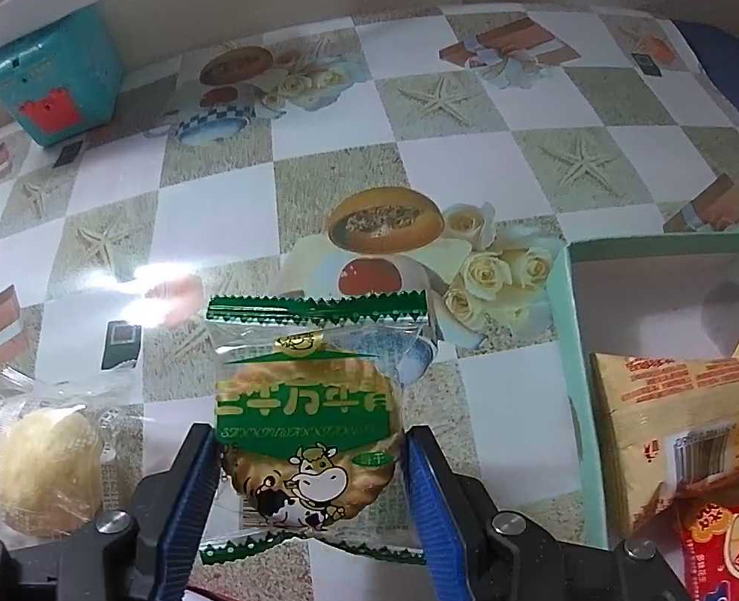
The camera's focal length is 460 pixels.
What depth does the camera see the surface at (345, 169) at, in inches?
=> 9.2
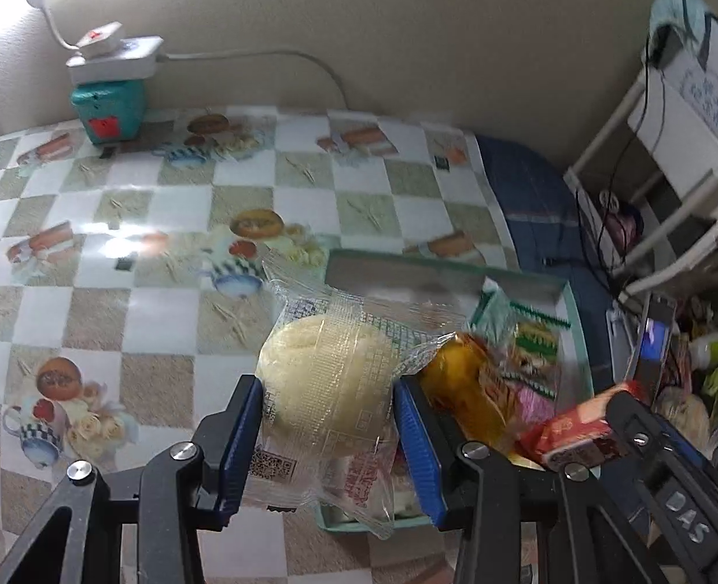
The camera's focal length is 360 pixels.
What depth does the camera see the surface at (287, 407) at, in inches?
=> 4.3
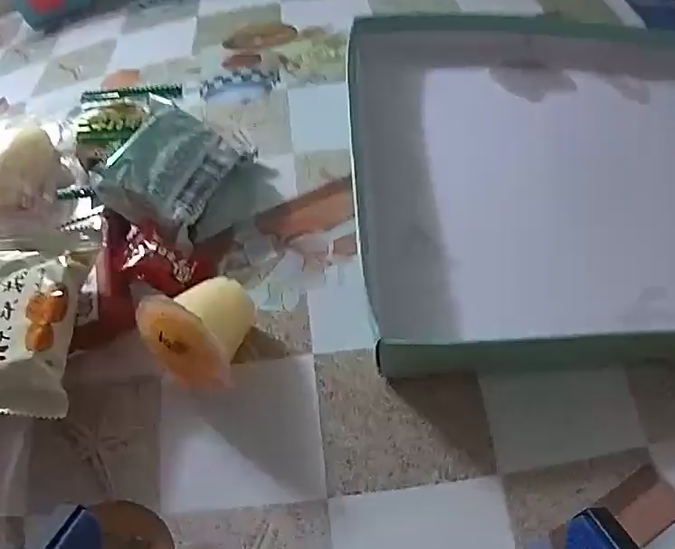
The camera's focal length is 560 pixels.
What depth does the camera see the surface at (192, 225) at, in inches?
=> 10.8
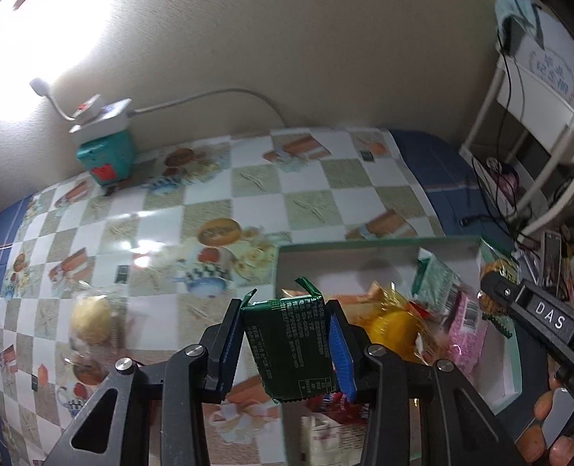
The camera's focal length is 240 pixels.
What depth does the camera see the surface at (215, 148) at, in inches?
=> 14.3
